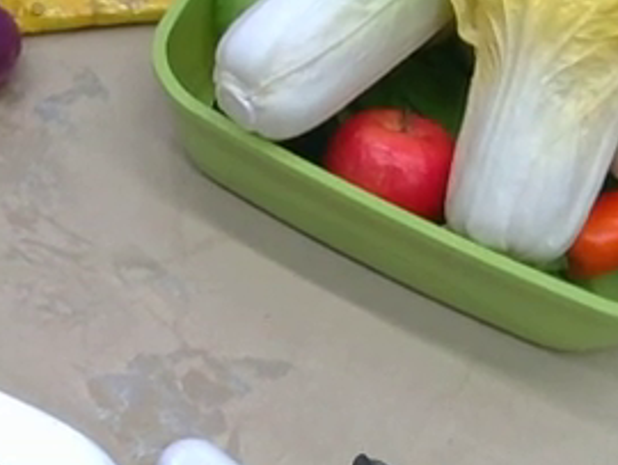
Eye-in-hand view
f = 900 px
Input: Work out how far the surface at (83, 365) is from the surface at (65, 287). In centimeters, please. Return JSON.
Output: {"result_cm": 5.4}
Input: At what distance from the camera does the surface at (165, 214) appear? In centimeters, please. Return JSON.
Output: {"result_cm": 56.8}
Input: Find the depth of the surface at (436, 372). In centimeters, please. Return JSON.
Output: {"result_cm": 53.4}
